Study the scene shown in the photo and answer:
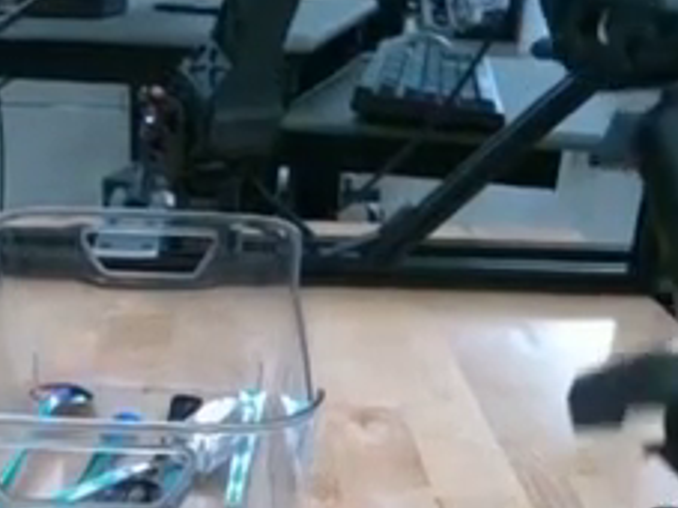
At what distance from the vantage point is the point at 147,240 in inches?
29.36

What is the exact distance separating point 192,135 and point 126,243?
0.098 meters

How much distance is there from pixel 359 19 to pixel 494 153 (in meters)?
0.677

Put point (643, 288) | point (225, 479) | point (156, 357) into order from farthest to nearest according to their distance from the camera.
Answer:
point (643, 288)
point (156, 357)
point (225, 479)

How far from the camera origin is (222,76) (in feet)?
2.291

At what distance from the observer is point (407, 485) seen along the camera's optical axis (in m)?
0.492

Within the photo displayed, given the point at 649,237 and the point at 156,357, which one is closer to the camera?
the point at 156,357

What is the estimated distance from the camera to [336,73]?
48.97 inches

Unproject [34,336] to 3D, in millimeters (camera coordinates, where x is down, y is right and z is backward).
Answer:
(55, -206, -634)

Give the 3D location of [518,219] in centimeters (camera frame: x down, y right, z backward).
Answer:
(-2.9, 16.0, -92.1)

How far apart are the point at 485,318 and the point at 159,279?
9.45 inches

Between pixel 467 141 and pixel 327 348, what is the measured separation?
434 millimetres

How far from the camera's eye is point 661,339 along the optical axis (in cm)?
70.7

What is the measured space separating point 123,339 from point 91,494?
30.8 cm

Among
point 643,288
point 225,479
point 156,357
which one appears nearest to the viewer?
point 225,479

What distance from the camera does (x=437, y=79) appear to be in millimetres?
1116

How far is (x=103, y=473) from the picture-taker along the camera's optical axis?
33.7cm

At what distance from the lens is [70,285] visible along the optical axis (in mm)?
723

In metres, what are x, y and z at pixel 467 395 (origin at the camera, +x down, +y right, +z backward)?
(0.087, 0.076, -0.593)

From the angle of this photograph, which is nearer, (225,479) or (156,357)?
(225,479)

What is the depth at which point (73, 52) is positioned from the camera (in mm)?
1103

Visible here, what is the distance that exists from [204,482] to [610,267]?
21.27 inches
